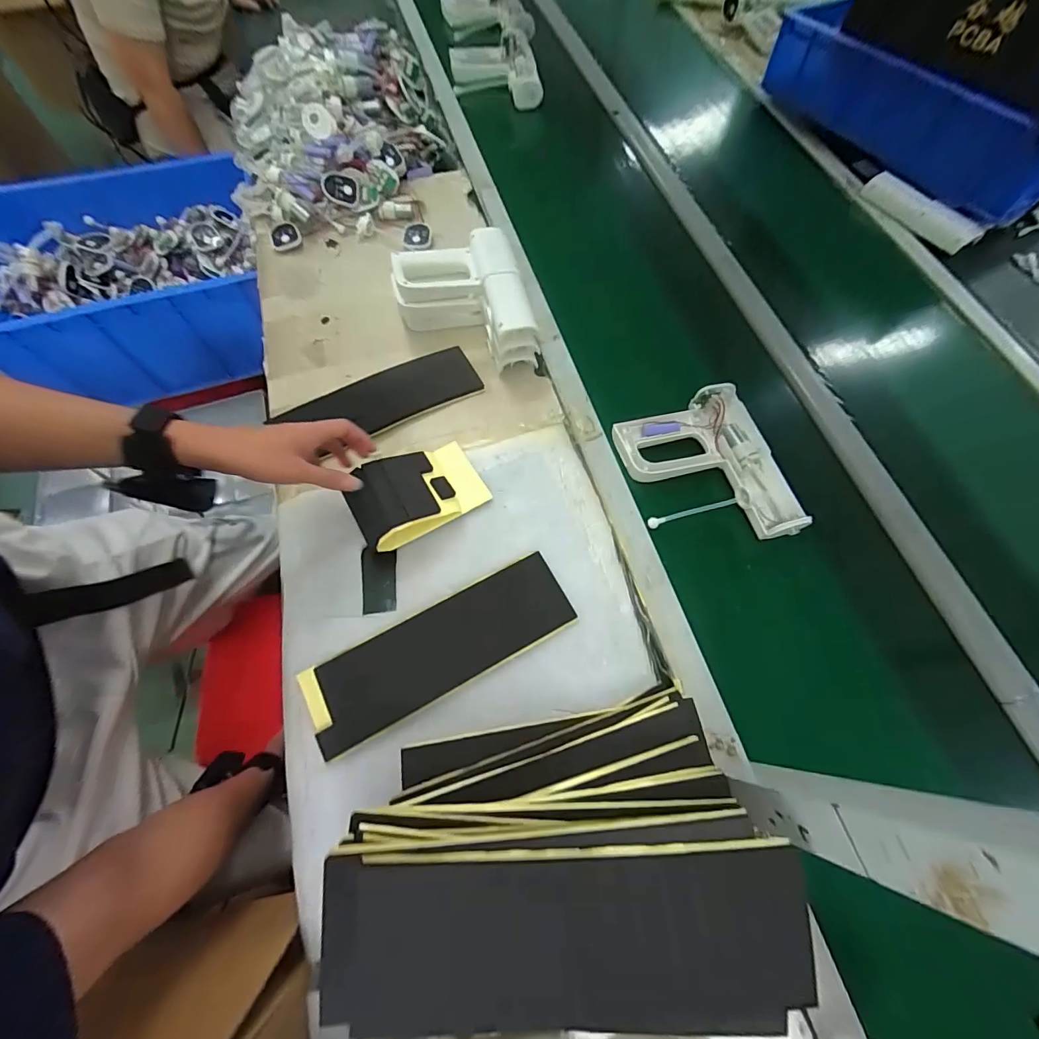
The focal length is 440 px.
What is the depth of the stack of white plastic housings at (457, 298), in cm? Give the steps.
Opposite edges: (475, 229), (513, 365)
Physical span ≈ 21.1 cm
Span in pixels = √((513 - 475)² + (365 - 229)²) = 141 px
Distance = focal length × physical span / span in pixels = 440 × 21.1 / 141 = 65.8 cm
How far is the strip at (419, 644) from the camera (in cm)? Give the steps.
Opposite edges: (310, 719), (555, 578)
Physical span ≈ 31.8 cm
Span in pixels = √((555 - 310)² + (719 - 578)²) = 283 px
Distance = focal length × physical span / span in pixels = 440 × 31.8 / 283 = 49.4 cm
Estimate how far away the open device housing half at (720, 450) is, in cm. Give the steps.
Opposite edges: (702, 387), (790, 535)
Physical span ≈ 22.8 cm
Span in pixels = √((790 - 702)² + (535 - 387)²) = 172 px
Distance = focal length × physical span / span in pixels = 440 × 22.8 / 172 = 58.3 cm
